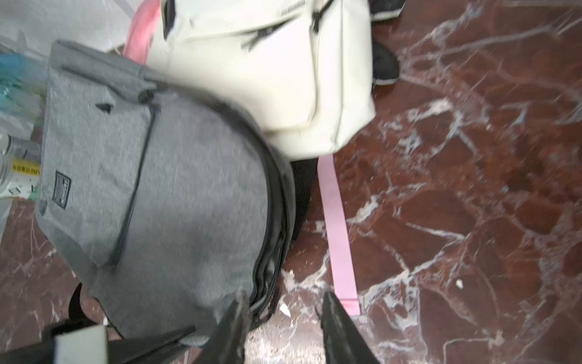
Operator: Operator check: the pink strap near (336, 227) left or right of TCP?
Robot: right
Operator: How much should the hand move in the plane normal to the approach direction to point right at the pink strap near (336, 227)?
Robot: right 66 millimetres, then down 77 millimetres
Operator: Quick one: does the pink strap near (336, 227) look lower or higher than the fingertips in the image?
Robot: higher
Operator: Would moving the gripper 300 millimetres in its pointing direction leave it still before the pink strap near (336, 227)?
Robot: no
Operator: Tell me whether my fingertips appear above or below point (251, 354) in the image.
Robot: above
